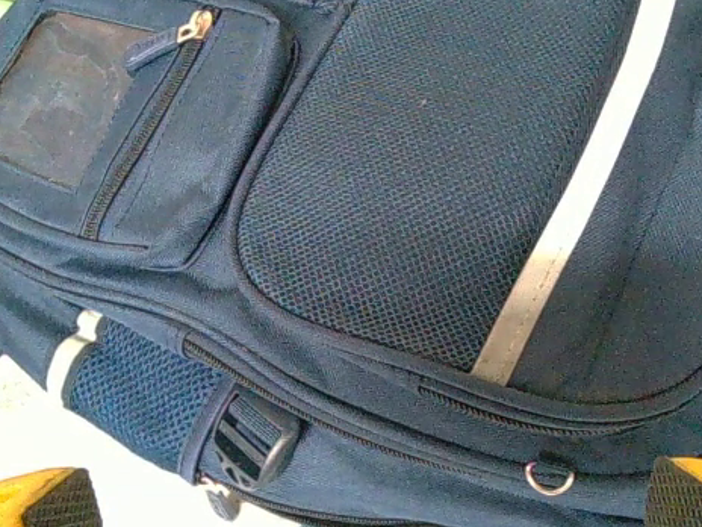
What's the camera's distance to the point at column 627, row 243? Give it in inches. The point at column 627, row 243 sits about 6.6 in away.
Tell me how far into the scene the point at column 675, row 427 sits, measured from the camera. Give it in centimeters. Close to 16.6 cm.
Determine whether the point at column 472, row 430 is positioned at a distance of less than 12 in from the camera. Yes
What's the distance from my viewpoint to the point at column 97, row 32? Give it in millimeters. Maybe 268 mm.
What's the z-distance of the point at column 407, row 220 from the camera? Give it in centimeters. It's 18.2 cm away.
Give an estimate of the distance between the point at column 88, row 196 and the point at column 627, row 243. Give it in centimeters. About 19.6 cm, straight-line.
